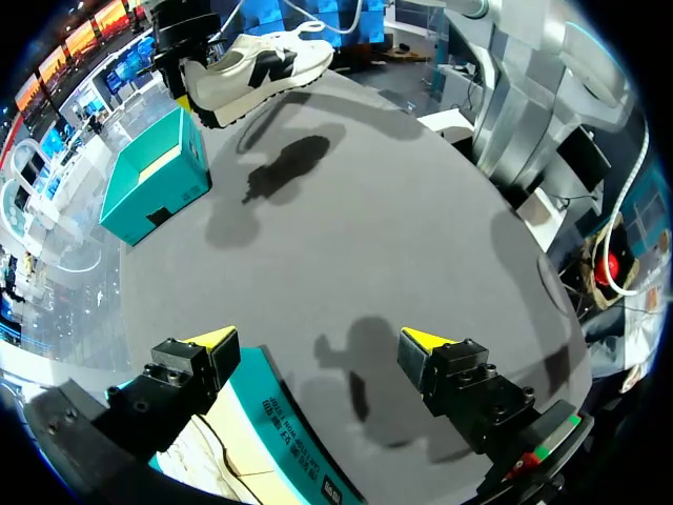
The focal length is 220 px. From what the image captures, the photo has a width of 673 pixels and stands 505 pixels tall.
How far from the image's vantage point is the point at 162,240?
447 millimetres

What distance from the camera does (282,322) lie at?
0.349m

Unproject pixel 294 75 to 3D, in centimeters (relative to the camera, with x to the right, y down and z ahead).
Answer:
(-5.6, -29.4, 28.4)

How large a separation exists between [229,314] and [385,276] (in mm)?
282

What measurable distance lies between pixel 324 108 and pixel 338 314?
1.948 feet

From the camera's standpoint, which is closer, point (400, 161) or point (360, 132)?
point (400, 161)

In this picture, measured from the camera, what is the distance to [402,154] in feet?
1.565

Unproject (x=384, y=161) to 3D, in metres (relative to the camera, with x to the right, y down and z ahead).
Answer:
(0.128, -0.205, 0.470)

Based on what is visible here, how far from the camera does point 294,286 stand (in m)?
0.372

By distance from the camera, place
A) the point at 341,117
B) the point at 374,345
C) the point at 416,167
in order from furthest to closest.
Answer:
the point at 341,117 > the point at 416,167 > the point at 374,345

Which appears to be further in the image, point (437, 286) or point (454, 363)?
point (437, 286)

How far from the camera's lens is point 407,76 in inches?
87.86

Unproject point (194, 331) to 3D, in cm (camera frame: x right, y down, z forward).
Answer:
(-25.7, 15.6, 35.0)

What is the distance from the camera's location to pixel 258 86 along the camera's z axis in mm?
265

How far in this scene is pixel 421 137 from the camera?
50.1 cm

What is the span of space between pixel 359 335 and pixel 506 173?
81.6 centimetres

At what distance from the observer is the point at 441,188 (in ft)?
1.400

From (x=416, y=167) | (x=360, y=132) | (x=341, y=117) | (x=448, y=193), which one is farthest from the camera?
(x=341, y=117)

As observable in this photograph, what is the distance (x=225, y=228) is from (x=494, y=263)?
21.95 inches

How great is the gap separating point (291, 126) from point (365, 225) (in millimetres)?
386

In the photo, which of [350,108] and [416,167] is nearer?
[416,167]

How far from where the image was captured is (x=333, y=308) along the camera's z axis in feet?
1.152

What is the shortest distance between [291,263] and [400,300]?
19.6cm
